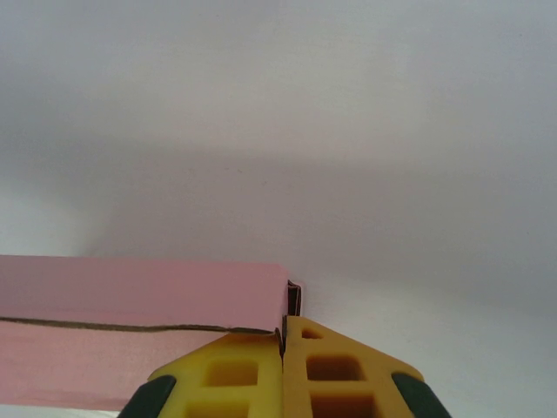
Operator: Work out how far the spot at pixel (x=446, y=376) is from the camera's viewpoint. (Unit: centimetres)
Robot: 18.5 centimetres
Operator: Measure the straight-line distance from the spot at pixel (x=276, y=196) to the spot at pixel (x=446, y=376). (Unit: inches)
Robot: 5.5 inches
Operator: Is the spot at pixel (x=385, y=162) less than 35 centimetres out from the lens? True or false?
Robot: True
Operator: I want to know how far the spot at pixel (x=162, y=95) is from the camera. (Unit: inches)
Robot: 9.2 inches
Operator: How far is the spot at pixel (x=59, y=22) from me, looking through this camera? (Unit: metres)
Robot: 0.253 metres
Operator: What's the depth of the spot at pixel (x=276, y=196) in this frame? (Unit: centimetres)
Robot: 21.3 centimetres
